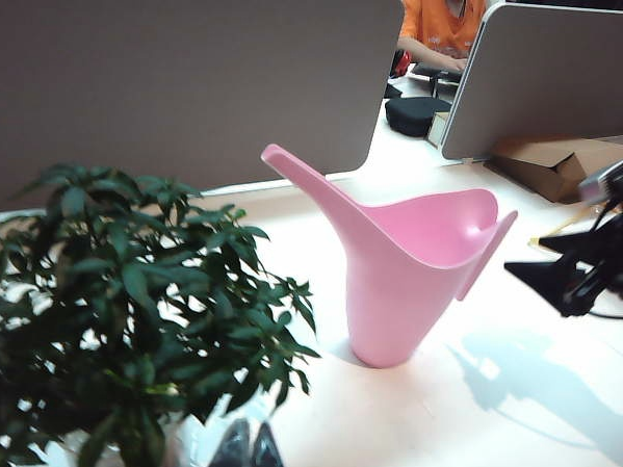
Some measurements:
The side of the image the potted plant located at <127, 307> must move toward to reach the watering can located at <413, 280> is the right.
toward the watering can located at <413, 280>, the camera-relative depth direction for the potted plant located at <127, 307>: farther
